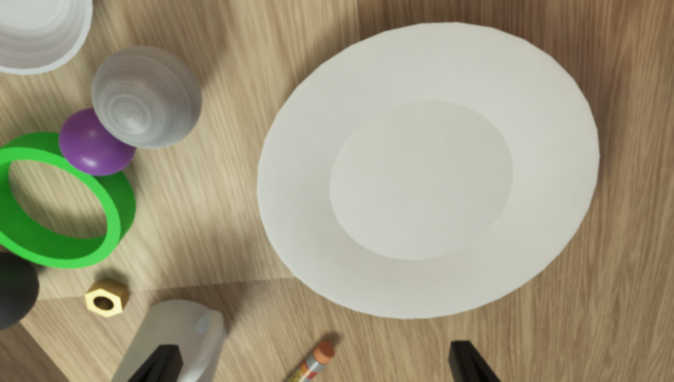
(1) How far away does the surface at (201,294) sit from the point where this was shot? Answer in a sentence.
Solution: In camera coordinates, the surface at (201,294) has a depth of 13.2 in.
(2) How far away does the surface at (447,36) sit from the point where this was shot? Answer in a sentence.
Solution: In camera coordinates, the surface at (447,36) has a depth of 8.5 in.
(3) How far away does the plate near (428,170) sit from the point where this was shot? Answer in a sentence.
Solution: In camera coordinates, the plate near (428,170) has a depth of 10.7 in.
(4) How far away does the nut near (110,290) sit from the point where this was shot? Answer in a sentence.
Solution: In camera coordinates, the nut near (110,290) has a depth of 12.5 in.
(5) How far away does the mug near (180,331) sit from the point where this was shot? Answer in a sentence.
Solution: In camera coordinates, the mug near (180,331) has a depth of 12.3 in.
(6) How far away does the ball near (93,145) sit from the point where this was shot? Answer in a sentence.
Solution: In camera coordinates, the ball near (93,145) has a depth of 9.0 in.
